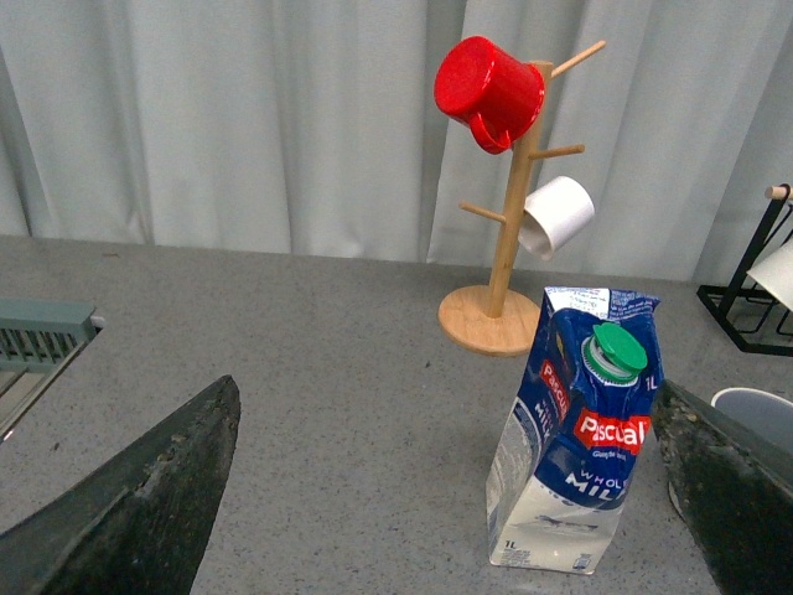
- The gripper should point straight at the red mug. How far must it move in each in-plane direction? In inches, please.
- Shift it 2.6 in to the right and 0.7 in up.
- How much reach is still needed along the approach axis to get level with the red mug? In inches, please.
- About 13.8 in along the axis.
